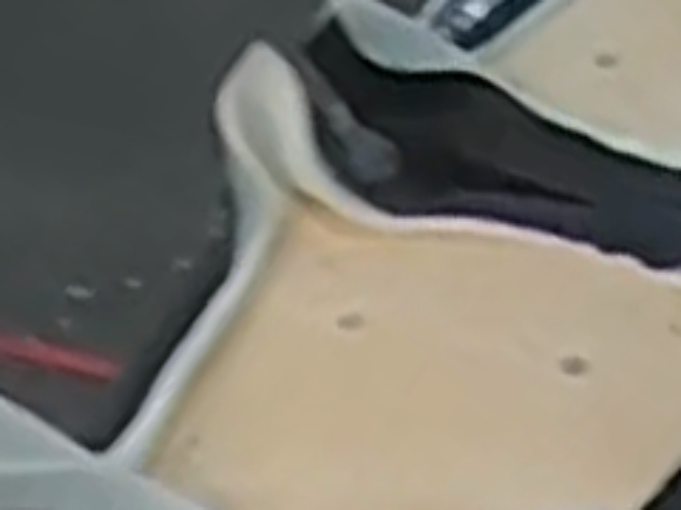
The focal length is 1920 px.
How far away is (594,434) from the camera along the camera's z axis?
4.199ft

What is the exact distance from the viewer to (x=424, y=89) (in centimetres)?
150.7

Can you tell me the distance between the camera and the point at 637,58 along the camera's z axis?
5.116ft

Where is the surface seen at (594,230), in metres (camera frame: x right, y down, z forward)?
(0.188, -0.018, 1.416)

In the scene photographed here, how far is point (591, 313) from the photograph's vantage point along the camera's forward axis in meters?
1.316

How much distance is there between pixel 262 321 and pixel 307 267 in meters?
0.058

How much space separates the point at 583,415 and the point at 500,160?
0.268 m

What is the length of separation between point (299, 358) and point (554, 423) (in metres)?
0.204

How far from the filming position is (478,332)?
4.376ft

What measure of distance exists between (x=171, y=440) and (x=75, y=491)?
88 mm

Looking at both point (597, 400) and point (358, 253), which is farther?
point (358, 253)

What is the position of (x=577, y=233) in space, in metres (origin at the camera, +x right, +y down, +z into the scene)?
(0.175, -0.016, 1.420)

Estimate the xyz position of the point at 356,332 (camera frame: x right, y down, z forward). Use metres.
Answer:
(0.011, 0.056, 1.383)

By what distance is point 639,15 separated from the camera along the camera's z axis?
1.555 metres

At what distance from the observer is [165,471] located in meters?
1.268

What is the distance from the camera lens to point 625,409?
1279mm

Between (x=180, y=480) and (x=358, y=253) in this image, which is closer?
(x=180, y=480)

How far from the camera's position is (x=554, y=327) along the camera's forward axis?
1.317 meters

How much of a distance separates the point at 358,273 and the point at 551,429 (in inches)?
7.95

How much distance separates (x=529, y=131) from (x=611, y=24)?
14.7 centimetres
